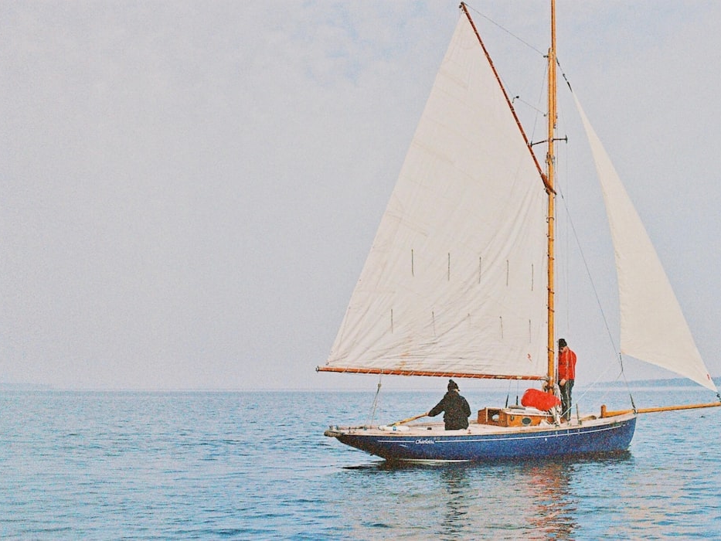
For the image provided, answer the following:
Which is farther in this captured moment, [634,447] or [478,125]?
[634,447]

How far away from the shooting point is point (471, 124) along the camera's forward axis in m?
30.6

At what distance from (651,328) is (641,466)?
5.03m

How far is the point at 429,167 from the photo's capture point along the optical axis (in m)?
29.9

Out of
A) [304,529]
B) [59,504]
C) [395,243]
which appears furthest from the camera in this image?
[395,243]

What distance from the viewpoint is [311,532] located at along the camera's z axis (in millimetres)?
19756

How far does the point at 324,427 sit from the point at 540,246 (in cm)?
3258

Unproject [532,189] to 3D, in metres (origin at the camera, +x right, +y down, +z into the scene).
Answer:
(6.16, -2.90, 31.78)

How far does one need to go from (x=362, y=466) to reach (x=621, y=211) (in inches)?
520

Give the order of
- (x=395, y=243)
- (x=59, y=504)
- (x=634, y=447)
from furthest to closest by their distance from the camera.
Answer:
1. (x=634, y=447)
2. (x=395, y=243)
3. (x=59, y=504)

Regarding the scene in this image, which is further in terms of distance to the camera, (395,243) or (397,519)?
(395,243)

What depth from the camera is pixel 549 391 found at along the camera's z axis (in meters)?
31.6

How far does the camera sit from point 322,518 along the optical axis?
21289 mm

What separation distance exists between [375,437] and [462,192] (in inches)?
352

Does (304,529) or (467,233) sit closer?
(304,529)

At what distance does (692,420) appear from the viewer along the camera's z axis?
2857 inches

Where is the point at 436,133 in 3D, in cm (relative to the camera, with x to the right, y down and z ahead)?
(257, -465, 2998)

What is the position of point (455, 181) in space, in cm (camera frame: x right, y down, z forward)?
(327, -307, 3041)

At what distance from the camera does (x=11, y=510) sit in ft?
79.4

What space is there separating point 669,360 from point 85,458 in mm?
23959

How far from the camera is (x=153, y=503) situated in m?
24.5

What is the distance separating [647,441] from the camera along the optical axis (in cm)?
4561

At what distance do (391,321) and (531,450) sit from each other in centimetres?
633
